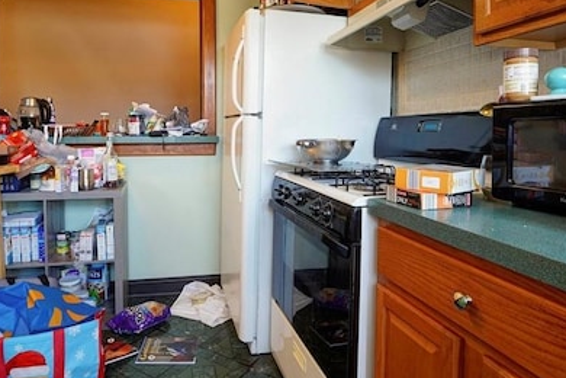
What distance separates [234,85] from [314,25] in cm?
48

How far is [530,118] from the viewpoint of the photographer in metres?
0.98

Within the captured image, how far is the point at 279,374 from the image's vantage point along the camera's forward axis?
182cm

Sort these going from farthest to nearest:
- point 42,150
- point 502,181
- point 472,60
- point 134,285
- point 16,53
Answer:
point 16,53, point 134,285, point 42,150, point 472,60, point 502,181

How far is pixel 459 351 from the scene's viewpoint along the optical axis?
0.86m

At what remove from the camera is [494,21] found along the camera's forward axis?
1.03 m

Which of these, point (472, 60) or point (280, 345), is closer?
point (472, 60)

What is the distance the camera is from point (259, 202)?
182 centimetres

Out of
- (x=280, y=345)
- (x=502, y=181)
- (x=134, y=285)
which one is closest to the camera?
(x=502, y=181)

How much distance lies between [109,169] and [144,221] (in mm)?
521

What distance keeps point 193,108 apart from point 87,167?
2.03 meters

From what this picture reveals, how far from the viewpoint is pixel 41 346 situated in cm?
135

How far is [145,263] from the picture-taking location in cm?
254

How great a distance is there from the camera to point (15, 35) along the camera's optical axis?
320 cm

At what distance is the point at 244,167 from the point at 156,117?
99cm

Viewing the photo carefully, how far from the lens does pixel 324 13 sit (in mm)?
1755

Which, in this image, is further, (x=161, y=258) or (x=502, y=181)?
(x=161, y=258)

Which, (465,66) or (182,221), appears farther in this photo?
(182,221)

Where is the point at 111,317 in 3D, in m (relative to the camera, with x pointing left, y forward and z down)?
(0.98, 2.17, 0.71)

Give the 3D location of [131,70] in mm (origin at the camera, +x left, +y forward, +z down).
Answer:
(1553, 3612, -1213)

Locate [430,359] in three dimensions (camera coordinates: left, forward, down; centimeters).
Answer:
(-32, 94, 37)

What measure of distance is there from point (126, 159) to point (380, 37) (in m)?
1.71

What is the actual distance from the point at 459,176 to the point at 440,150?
1.68ft
